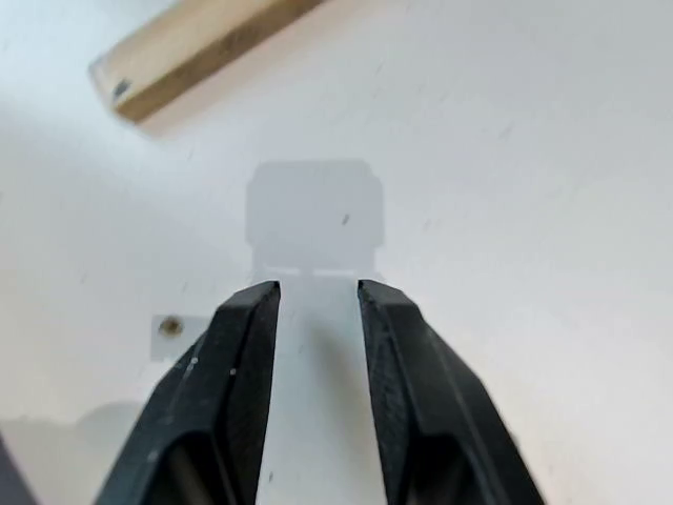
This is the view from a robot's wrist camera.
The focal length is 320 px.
- Along the viewing direction, how far away is point 217,254?
- 12 cm
- distance from camera to point 174,101?
- 13 cm
- Let me know the depth of point 210,75.
- 13 cm
